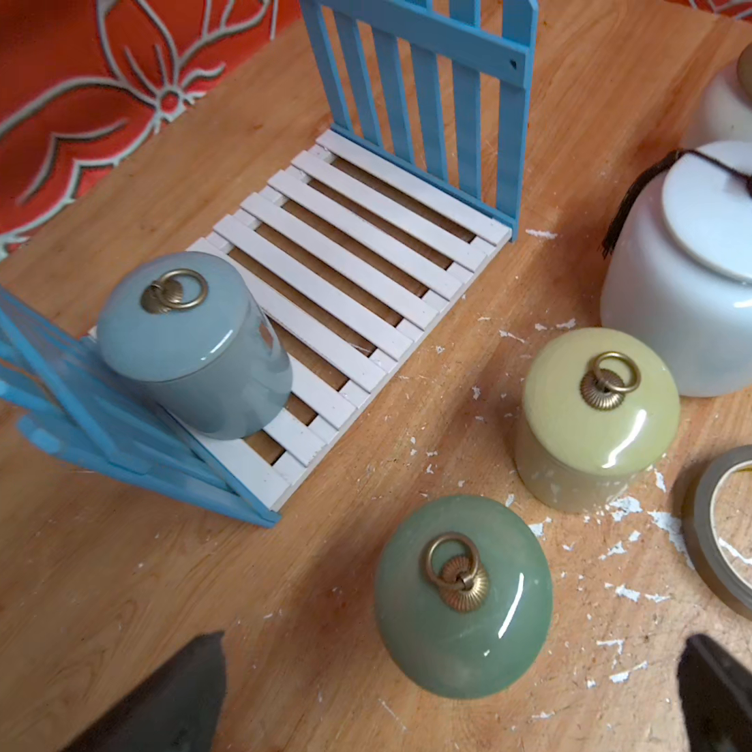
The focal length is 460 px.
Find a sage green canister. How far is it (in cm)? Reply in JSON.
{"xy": [462, 583], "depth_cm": 19.1}
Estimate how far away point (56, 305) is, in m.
0.388
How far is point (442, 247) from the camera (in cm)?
37.6
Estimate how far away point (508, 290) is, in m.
0.375
